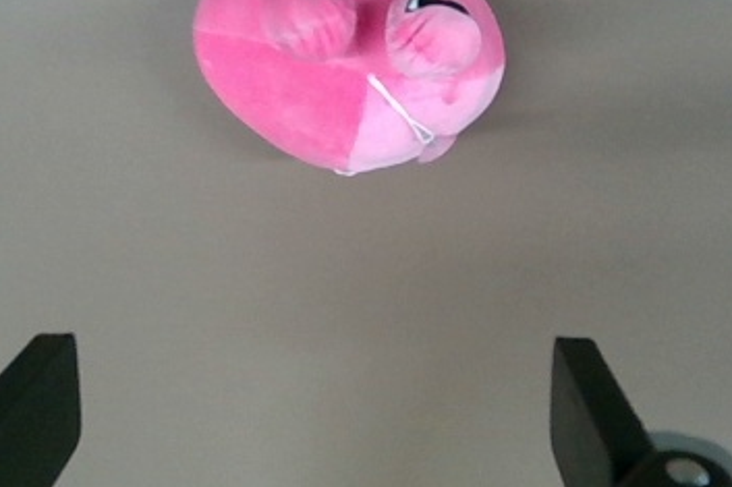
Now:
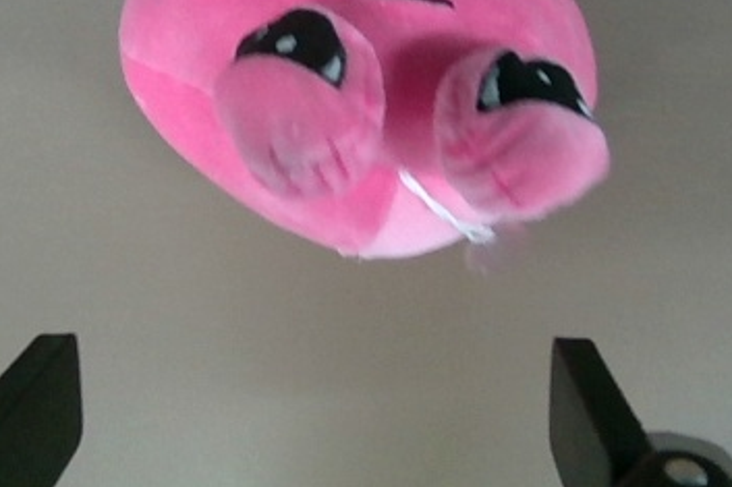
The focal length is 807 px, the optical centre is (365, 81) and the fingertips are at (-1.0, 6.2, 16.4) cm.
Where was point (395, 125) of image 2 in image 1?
[364, 40]
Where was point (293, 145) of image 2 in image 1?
[304, 17]
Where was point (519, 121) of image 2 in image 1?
[427, 12]
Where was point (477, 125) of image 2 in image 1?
[405, 18]
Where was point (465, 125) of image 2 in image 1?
[399, 21]
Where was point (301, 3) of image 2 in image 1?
out of view
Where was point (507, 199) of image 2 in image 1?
[422, 56]
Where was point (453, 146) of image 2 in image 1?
[393, 35]
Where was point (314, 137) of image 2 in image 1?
[315, 13]
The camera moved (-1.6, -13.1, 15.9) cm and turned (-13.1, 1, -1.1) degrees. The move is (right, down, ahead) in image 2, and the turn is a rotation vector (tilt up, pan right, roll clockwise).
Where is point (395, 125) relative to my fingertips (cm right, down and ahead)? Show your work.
Same point in image 1: (364, 40)
Lens distortion: small
Corrected for the turn = (364, 40) rotated by (13.1, -1, 1.1) degrees = (352, -151)
Disparity in y = -151 − 125 = -276 px
Pixels from centre = -151 − 81 = -232 px
Depth = (focal length × move down − pixels from centre × move ahead) / disparity = (807 × (-13.1) − (-232) × 15.9) / (-276) = (-10571.7 − (-3688.8)) / (-276) = -6882.9 / (-276) = 24.9 cm
Right of the camera = (x − centre x) × depth / focal length = (395 − 365) × 24.9 / 807 = 0.9 cm
Down from the camera = (y − centre y) × depth / focal length = (125 − 81) × 24.9 / 807 = 1.4 cm
From the fingertips = (right, down, depth) − fingertips = (0.9, 1.4, 24.9) − (-1.0, 6.2, 16.4) = (1.9, -4.8, 8.5) cm
Would the fingertips close on that exact spot? no
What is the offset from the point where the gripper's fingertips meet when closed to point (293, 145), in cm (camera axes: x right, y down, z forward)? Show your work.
Same point in image 1: (304, 17)
Lens distortion: small
Corrected for the turn = (304, 17) rotated by (13.1, -1, 1.1) degrees = (290, -177)
Disparity in y = -177 − 145 = -322 px
Pixels from centre = -177 − 81 = -258 px
Depth = (focal length × move down − pixels from centre × move ahead) / disparity = (807 × (-13.1) − (-258) × 15.9) / (-322) = (-10571.7 − (-4102.2)) / (-322) = -6469.5 / (-322) = 20.1 cm
Right of the camera = (x − centre x) × depth / focal length = (293 − 365) × 20.1 / 807 = -1.8 cm
Down from the camera = (y − centre y) × depth / focal length = (145 − 81) × 20.1 / 807 = 1.6 cm
From the fingertips = (right, down, depth) − fingertips = (-1.8, 1.6, 20.1) − (-1.0, 6.2, 16.4) = (-0.8, -4.6, 3.7) cm
Would the fingertips close on that exact spot? no
